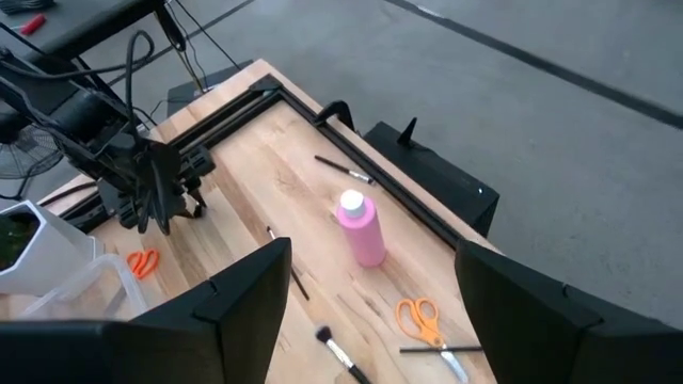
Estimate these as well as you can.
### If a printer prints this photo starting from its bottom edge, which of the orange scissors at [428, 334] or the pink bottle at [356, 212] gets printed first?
the orange scissors

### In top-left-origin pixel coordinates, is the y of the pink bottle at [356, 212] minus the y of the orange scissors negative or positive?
negative

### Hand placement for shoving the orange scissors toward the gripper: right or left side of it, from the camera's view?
right

